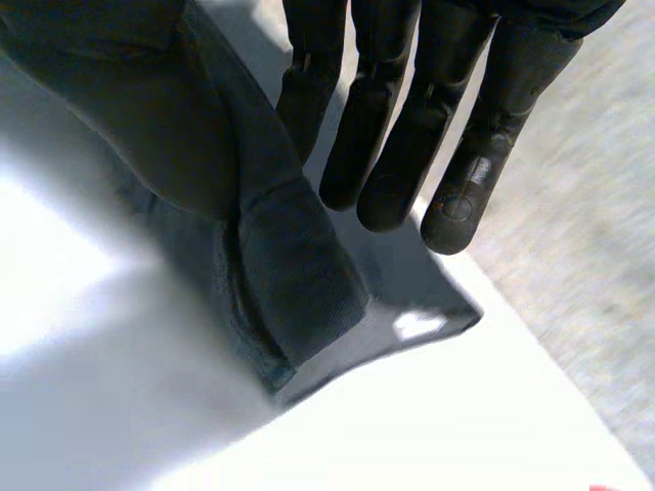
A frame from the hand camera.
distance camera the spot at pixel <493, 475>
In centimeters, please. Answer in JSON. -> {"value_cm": 27.5}
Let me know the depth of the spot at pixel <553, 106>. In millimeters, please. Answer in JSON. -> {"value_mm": 529}
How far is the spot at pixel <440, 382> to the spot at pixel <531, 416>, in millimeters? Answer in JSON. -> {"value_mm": 147}
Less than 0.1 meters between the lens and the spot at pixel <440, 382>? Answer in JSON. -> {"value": false}
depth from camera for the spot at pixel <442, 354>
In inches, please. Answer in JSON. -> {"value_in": 13.0}
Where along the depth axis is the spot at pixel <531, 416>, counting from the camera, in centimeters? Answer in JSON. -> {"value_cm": 38.1}
